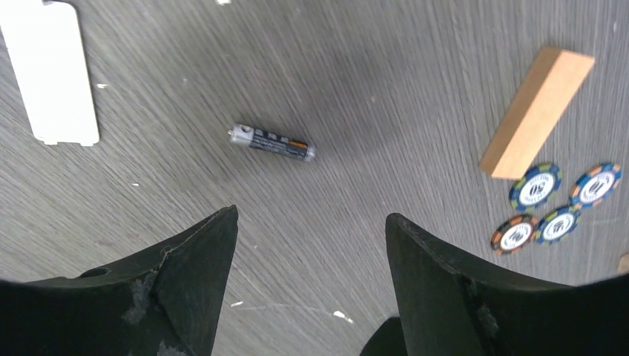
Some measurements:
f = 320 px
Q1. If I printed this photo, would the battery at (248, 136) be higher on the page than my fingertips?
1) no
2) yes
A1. 2

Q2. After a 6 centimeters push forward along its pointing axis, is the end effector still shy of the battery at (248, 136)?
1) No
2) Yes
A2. 1

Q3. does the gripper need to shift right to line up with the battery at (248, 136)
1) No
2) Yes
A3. 1

